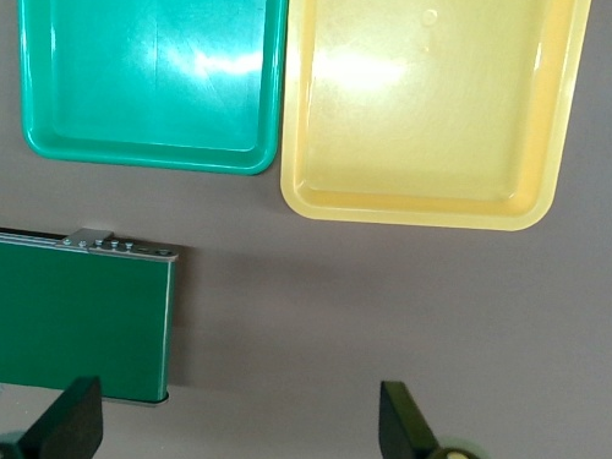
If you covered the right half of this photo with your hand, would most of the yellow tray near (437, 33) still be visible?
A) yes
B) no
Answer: B
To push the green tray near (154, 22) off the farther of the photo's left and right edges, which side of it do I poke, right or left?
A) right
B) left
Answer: B
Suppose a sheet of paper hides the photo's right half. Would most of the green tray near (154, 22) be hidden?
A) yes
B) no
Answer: B
